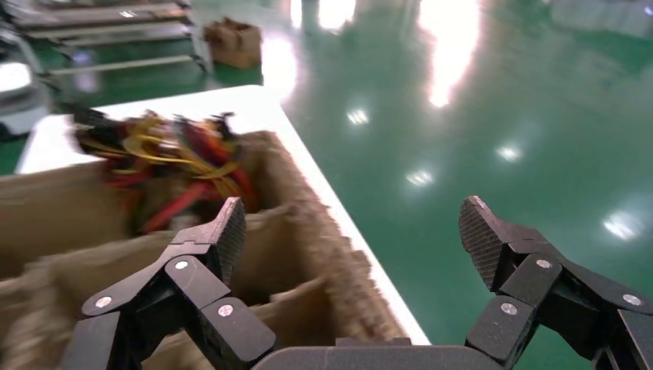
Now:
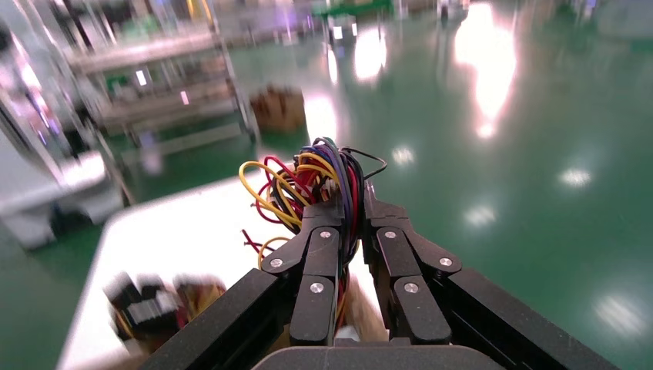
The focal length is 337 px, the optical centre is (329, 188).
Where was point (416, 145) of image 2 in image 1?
[370, 103]
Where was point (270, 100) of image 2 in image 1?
[227, 34]
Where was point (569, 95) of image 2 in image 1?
[515, 74]
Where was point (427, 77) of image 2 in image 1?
[390, 37]
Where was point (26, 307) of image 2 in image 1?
out of view
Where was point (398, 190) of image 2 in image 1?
[346, 140]
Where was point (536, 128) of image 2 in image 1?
[481, 99]
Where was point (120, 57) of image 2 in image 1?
out of view
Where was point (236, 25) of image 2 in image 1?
out of view
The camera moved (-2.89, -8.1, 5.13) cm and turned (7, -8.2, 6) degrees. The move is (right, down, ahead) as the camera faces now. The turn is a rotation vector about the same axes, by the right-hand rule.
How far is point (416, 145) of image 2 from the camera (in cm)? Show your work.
Match in image 1: (370, 103)
Lens distortion: small
Corrected for the turn = (370, 103) rotated by (-7, 8.2, -6) degrees = (411, 138)
Shift in y = 138 - 145 = -7 px, too small to triangulate
Depth ≈ 249.8 cm
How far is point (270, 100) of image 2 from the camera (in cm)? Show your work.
Match in image 1: (227, 34)
Lens distortion: small
Corrected for the turn = (227, 34) rotated by (-7, 8.2, -6) degrees = (269, 94)
Shift in y = 94 - 100 = -6 px, too small to triangulate
Depth ≈ 298.9 cm
